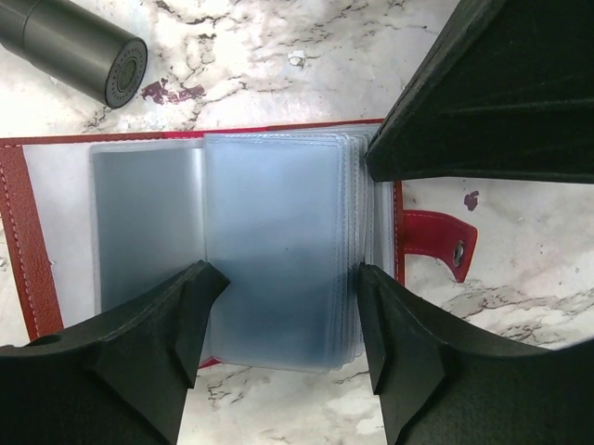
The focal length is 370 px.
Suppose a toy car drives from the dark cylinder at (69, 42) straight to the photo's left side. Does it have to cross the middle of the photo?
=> no
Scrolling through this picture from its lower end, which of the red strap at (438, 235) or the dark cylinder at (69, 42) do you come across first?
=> the red strap
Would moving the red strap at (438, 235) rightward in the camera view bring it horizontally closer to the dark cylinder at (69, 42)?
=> no
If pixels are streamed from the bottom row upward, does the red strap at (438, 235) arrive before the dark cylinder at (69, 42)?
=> yes
